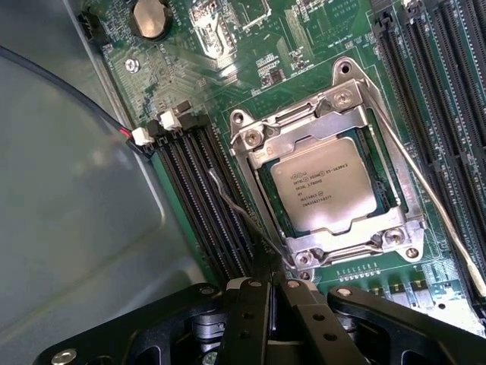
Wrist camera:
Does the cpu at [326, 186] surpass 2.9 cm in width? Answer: Yes.
